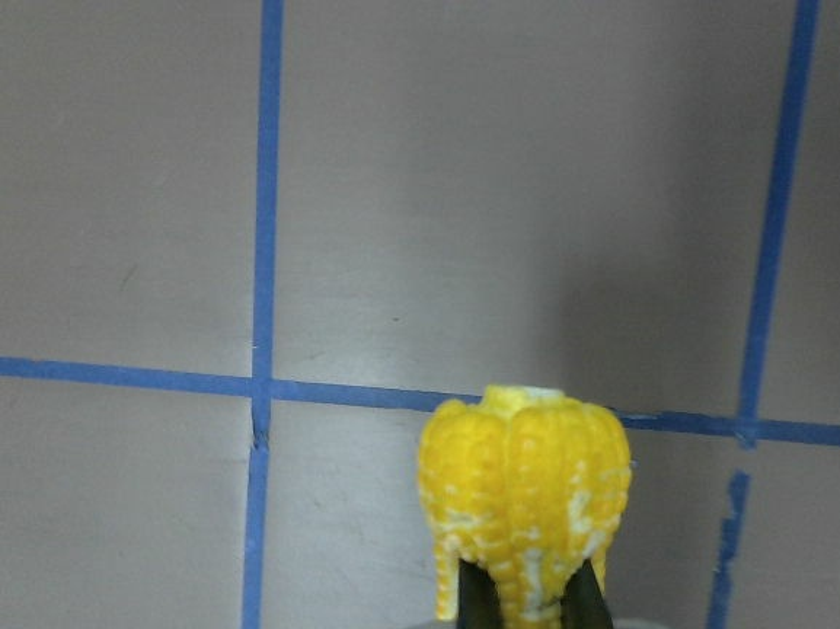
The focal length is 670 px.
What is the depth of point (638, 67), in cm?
30.3
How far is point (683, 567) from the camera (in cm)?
33.4
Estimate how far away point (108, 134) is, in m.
0.32
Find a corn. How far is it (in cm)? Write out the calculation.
Pixel: (526, 469)
Opposite edges: (435, 538), (606, 548)
Size in the image = sqrt((606 - 435)^2 + (548 - 538)^2) = 171 px
Physical size ≈ 3.7 cm
Depth = focal length * physical size / size in the image = 670 * 3.7 / 171 = 14.5 cm
